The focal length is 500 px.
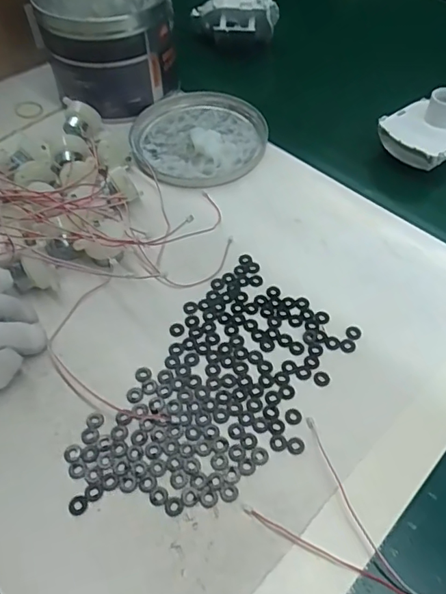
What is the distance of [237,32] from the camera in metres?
0.55

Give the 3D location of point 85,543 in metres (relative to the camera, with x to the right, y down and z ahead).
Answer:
(-0.076, 0.135, 0.282)

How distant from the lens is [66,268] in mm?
386

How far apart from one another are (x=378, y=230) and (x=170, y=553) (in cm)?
28.7

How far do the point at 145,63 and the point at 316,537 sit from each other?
41.9 cm

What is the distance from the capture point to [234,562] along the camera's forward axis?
0.903 feet

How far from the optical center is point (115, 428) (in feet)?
1.05

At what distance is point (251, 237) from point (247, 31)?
0.29m

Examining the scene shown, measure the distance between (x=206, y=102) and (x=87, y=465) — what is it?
0.37 metres

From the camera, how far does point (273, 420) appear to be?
1.054 ft

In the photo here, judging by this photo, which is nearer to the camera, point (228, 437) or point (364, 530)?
point (364, 530)

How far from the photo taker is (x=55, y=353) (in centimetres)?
35.3

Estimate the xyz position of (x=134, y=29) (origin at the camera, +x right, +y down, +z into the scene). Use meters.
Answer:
(-0.077, -0.233, 0.435)

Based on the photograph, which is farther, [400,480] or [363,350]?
[363,350]

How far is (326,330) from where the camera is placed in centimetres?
35.9

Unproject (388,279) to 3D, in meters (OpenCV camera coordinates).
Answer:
(0.130, -0.014, 0.390)

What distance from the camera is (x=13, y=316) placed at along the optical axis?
34.5 cm

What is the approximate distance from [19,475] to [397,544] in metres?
0.22

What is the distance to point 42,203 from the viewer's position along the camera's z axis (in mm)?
385

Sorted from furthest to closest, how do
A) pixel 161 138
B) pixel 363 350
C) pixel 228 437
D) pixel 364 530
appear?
pixel 161 138
pixel 363 350
pixel 228 437
pixel 364 530

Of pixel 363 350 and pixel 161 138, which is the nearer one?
pixel 363 350

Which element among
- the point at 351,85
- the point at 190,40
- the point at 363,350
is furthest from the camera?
the point at 351,85

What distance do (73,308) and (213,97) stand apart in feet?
0.91
